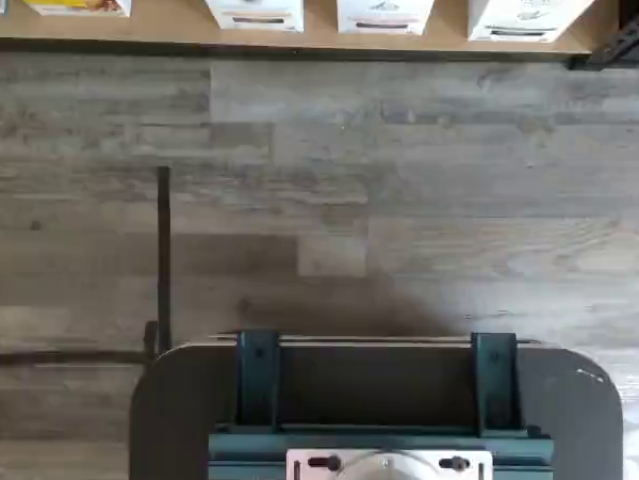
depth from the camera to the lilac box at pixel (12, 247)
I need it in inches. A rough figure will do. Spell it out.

no lilac box in this image

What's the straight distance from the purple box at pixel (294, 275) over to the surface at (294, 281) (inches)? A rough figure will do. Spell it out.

no purple box in this image

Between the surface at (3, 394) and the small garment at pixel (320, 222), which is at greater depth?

small garment not visible

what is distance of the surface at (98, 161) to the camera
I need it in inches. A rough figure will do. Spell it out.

forty inches

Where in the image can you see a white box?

(249, 2)

